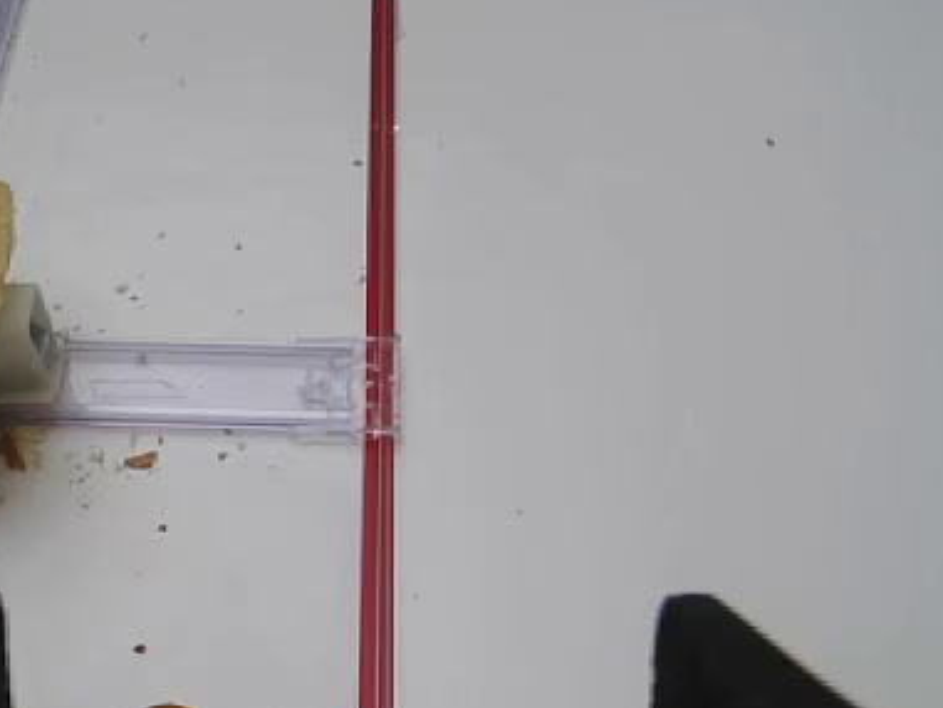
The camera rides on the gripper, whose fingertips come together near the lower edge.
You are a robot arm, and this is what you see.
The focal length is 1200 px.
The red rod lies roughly 25.0 cm from the fingertips.
